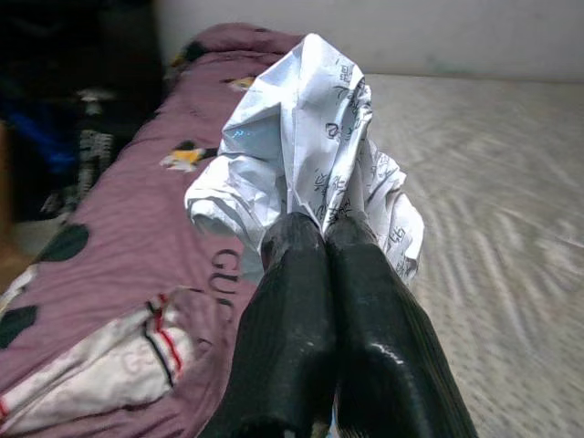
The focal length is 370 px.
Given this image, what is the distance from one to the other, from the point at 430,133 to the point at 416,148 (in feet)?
0.306

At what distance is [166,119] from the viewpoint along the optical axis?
0.908 m

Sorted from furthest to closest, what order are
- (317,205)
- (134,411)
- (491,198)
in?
(491,198) → (134,411) → (317,205)

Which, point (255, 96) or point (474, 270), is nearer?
point (255, 96)

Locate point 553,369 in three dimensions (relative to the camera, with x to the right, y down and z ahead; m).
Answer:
(0.320, 0.187, 0.453)

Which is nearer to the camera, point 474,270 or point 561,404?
point 561,404

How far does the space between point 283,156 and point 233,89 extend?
3.339 feet

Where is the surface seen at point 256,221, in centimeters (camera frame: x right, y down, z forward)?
(-1.1, 0.2, 11.3)

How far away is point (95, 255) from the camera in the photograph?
0.560 m

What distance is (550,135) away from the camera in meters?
0.945

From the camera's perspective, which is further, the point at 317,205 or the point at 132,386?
the point at 132,386

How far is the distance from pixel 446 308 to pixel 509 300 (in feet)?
0.317

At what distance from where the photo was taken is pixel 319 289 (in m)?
0.064

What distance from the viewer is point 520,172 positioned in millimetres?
808

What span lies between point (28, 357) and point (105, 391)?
10.6 cm

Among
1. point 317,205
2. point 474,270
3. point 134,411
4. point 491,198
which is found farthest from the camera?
point 491,198

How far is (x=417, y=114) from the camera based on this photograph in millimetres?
1016

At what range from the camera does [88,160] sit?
3.476 feet

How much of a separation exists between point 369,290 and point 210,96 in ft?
3.399

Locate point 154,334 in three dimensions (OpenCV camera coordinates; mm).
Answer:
(-154, 133, 417)

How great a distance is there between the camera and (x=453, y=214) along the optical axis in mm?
682

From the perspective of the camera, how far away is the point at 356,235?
8.2 centimetres

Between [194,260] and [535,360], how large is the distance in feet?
1.537
